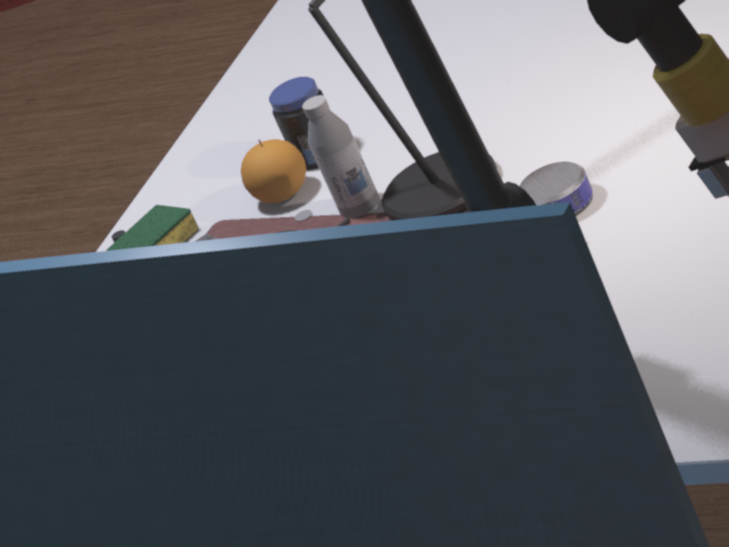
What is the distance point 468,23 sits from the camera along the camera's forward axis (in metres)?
4.181

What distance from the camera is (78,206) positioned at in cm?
610.3

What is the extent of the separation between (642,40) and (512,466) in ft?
1.557

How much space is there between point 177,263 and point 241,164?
0.912m

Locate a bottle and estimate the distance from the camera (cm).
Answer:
(339,159), 381.4 cm

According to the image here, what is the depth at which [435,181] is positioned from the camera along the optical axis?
3.811m

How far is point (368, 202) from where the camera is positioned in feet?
12.630

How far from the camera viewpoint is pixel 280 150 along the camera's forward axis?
154.42 inches

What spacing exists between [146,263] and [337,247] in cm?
21.5

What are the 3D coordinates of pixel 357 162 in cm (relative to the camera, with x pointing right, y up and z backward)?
(-0.8, 13.4, -382.8)

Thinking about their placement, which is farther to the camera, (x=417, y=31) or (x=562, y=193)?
(x=562, y=193)

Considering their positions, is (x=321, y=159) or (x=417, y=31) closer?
(x=417, y=31)

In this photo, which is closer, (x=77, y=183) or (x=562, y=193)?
(x=562, y=193)

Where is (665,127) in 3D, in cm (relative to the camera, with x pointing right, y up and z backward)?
(35.7, 17.3, -375.4)

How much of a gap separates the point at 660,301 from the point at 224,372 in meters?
0.570

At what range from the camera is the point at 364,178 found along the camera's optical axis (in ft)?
12.594

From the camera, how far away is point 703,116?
2804mm

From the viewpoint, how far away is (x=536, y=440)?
3.007 m
